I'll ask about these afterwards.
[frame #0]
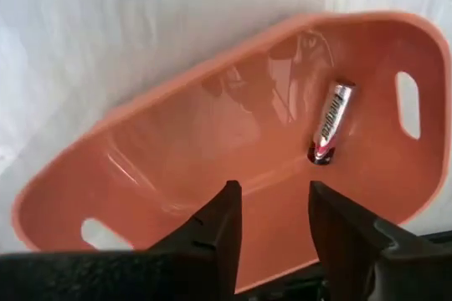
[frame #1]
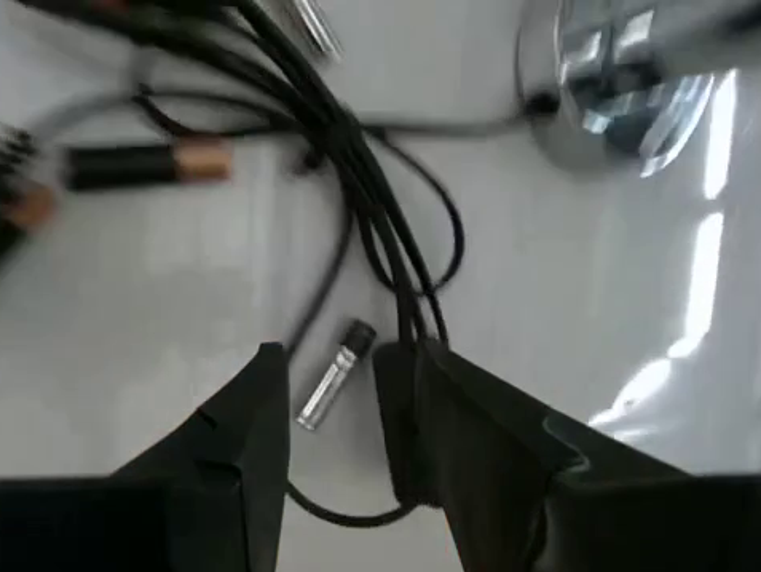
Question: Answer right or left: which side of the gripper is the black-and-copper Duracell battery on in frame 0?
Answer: Right.

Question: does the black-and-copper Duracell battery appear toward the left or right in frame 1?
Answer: Left.

